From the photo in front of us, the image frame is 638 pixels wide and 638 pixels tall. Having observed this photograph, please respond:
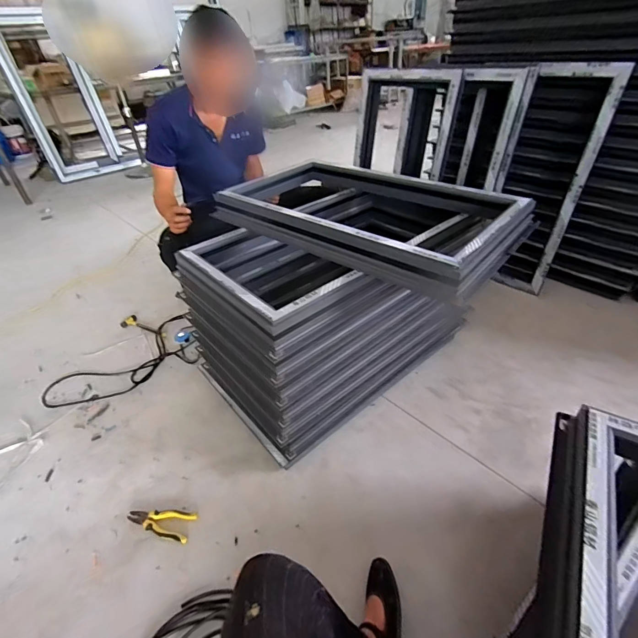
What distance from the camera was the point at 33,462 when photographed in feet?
3.870

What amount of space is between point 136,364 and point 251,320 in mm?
905

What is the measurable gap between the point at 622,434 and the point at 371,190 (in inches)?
42.79

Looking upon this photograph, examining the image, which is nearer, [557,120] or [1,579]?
[1,579]

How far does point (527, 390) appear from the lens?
4.215 feet

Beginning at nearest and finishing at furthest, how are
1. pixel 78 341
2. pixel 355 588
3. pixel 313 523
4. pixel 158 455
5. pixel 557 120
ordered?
pixel 355 588, pixel 313 523, pixel 158 455, pixel 557 120, pixel 78 341

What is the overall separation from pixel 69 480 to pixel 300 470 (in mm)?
722

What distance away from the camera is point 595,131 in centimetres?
140.4

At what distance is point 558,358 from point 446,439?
0.580 meters

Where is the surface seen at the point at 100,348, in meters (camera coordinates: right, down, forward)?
(-0.962, 0.128, 1.592)

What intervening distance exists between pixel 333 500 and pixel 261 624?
24.63 inches

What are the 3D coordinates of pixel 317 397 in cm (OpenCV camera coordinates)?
(-0.5, 22.9, 105.0)

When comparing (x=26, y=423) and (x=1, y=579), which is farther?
(x=26, y=423)

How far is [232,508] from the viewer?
1.015m

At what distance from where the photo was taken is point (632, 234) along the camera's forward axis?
5.132 ft

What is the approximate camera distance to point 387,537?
3.040 ft

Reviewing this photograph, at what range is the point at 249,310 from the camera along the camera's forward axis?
32.96 inches

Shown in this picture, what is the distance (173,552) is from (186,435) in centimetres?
35.9

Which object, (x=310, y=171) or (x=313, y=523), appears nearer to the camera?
(x=313, y=523)

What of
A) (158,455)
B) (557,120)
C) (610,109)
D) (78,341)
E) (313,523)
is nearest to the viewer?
(313,523)

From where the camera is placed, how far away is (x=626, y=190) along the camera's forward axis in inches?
59.29

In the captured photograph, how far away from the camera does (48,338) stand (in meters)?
1.659

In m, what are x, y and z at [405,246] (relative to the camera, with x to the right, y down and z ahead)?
(0.199, -0.168, 0.837)
